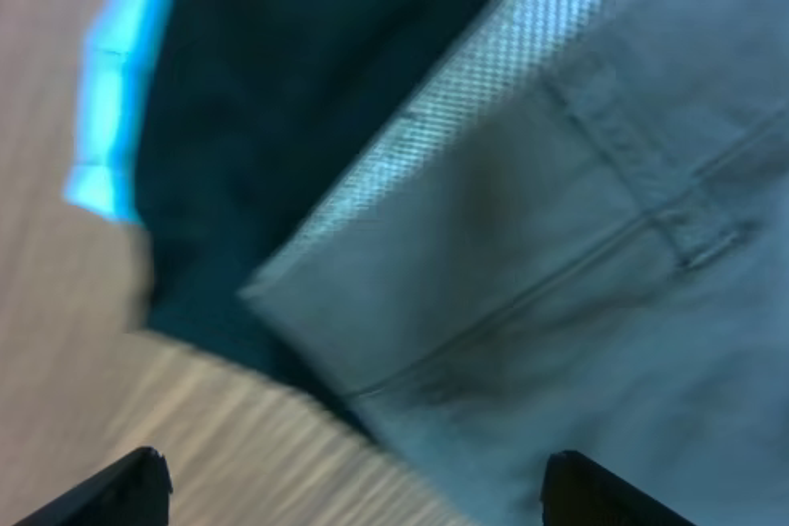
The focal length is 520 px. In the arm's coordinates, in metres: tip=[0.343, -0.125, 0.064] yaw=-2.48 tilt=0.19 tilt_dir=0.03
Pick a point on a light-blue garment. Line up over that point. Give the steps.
Light-blue garment: pixel (122, 47)
Going straight down, the gripper lands at: (389, 336)
Gap right in the image: about -0.078 m
Gap up in the image: about 0.082 m
Image right, in the arm's axes = (cos(yaw), sin(yaw)) = (cos(-2.48), sin(-2.48)) = (-0.789, -0.614)
Image up, in the arm's axes = (-sin(yaw), cos(yaw)) = (0.614, -0.789)
Move = gap right * image right + gap up * image up = -0.078 * (-0.789, -0.614) + 0.082 * (0.614, -0.789) = (0.112, -0.017) m
Target = tip + move = (0.343, -0.125) + (0.112, -0.017) = (0.455, -0.142) m
Length of the move = sqrt(0.112^2 + (-0.017)^2) = 0.113 m
Lined up already (within 0.02 m)? 0.113 >= 0.02, so no
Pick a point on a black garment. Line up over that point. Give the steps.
Black garment: pixel (286, 77)
Going straight down, the gripper lands at: (389, 336)
Gap right in the image: about -0.028 m
Gap up in the image: about 0.073 m
Image right, in the arm's axes = (cos(yaw), sin(yaw)) = (cos(-2.48), sin(-2.48)) = (-0.789, -0.614)
Image up, in the arm's axes = (-sin(yaw), cos(yaw)) = (0.614, -0.789)
Move = gap right * image right + gap up * image up = -0.028 * (-0.789, -0.614) + 0.073 * (0.614, -0.789) = (0.067, -0.040) m
Target = tip + move = (0.343, -0.125) + (0.067, -0.040) = (0.410, -0.165) m
Length of the move = sqrt(0.067^2 + (-0.040)^2) = 0.078 m
Lined up already (within 0.02 m)? 0.078 >= 0.02, so no
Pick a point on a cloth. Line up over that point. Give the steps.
Cloth: pixel (642, 201)
Going straight down, the gripper lands at: (389, 336)
Gap right in the image: about 0.065 m
Gap up in the image: about 0.042 m
Image right, in the arm's axes = (cos(yaw), sin(yaw)) = (cos(-2.48), sin(-2.48)) = (-0.789, -0.614)
Image up, in the arm's axes = (-sin(yaw), cos(yaw)) = (0.614, -0.789)
Move = gap right * image right + gap up * image up = 0.065 * (-0.789, -0.614) + 0.042 * (0.614, -0.789) = (-0.025, -0.073) m
Target = tip + move = (0.343, -0.125) + (-0.025, -0.073) = (0.318, -0.198) m
Length of the move = sqrt((-0.025)^2 + (-0.073)^2) = 0.077 m
Lined up already (within 0.02 m)? 0.077 >= 0.02, so no
